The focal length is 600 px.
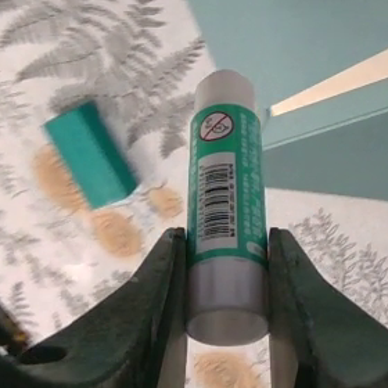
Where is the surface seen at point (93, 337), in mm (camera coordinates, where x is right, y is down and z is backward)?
(-14, 19, -83)

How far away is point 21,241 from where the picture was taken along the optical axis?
1.184 ft

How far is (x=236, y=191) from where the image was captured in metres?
0.141

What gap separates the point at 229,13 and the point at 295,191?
8.6cm

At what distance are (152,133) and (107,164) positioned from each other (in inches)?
1.05

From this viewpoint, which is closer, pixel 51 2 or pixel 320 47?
pixel 320 47

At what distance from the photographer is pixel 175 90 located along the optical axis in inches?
10.82

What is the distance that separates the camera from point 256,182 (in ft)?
0.482

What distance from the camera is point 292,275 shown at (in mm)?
107

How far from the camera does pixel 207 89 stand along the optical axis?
16.8 centimetres

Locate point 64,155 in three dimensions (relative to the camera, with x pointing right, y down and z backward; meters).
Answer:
(-0.063, -0.019, -0.299)

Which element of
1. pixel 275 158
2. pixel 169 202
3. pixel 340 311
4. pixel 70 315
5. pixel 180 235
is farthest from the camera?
pixel 70 315

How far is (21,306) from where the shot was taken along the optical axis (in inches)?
15.33

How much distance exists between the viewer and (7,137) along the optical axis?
32.7cm

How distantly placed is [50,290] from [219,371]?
11.70 inches

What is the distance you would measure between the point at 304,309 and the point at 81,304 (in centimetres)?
29.2

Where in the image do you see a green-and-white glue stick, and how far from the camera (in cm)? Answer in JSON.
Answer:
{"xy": [227, 194], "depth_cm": 14.1}

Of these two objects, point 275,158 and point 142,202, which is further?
point 142,202
